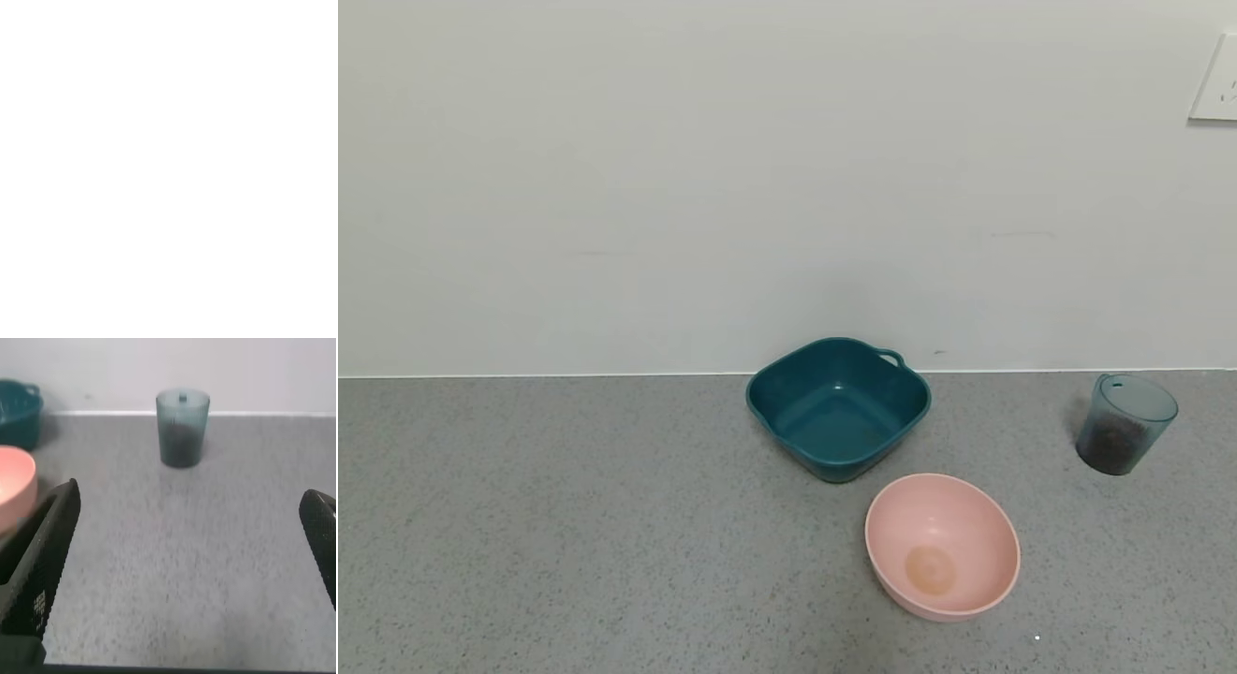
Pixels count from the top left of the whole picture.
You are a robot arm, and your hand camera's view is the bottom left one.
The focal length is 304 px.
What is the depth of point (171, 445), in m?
0.491
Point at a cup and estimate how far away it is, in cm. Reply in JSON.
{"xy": [182, 427], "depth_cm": 46.4}
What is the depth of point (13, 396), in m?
0.601
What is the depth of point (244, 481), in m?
0.493
